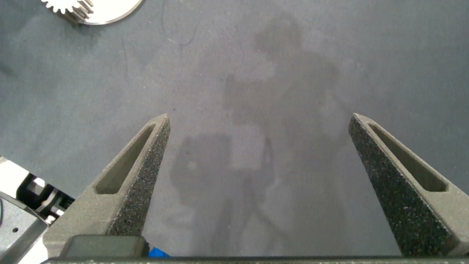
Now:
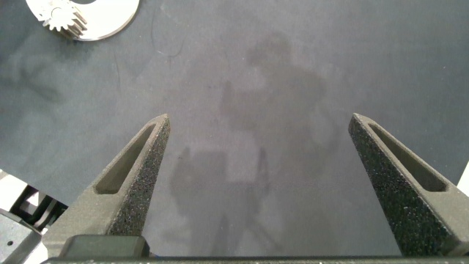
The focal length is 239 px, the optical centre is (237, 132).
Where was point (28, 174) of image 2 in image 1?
[32, 164]
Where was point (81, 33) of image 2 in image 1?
[87, 16]
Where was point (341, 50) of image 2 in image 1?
[364, 44]
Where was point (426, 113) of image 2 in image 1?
[451, 116]
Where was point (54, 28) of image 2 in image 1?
[58, 10]
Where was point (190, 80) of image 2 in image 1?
[202, 71]
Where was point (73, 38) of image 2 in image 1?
[79, 21]
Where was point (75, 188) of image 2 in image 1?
[80, 179]
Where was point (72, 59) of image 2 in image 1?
[77, 44]
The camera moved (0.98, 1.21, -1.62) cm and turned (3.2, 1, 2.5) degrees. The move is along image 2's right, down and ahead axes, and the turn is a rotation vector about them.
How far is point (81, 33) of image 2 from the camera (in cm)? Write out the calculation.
Same point in image 1: (87, 16)
Lens distortion: small
With the camera's turn undone = (87, 16) rotated by (-3.2, -1, -2.5) degrees = (80, 37)
Disparity in y = 37 - 33 = 4 px, too small to triangulate
Depth ~ 29.6 cm
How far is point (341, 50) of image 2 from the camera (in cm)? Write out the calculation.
Same point in image 1: (364, 44)
Lens distortion: small
With the camera's turn undone = (364, 44) rotated by (-3.2, -1, -2.5) degrees = (353, 54)
Disparity in x = 353 - 341 = 12 px
Pixels from centre = 353 - 237 = 116 px
Depth = (focal length * move right - pixels from centre * move ahead) / disparity = (239 * 0.98 - 116 * (-1.62)) / 12 = (234.22 - (-187.92)) / 12 = 422.14 / 12 = 35.2 cm
